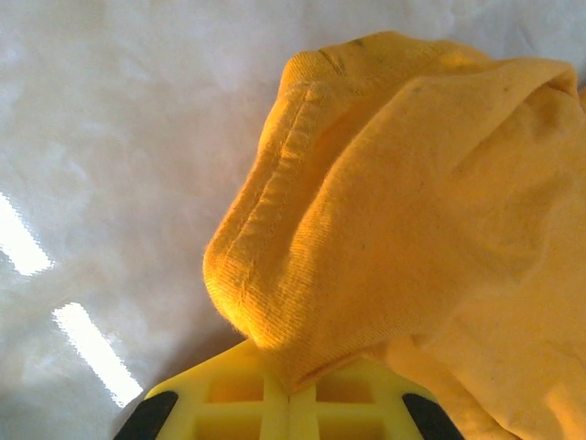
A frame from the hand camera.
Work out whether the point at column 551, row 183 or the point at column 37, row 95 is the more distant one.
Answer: It's the point at column 551, row 183.
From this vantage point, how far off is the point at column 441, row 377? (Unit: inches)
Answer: That's 7.1 in.
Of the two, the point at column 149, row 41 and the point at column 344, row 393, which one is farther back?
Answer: The point at column 149, row 41 is deeper.
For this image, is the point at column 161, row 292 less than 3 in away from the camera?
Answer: no
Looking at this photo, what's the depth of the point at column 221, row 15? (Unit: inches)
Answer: Its depth is about 5.7 in.
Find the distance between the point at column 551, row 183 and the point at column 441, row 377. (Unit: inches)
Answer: They're about 4.3 in apart.
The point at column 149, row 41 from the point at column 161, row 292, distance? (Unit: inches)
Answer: About 4.0 in.
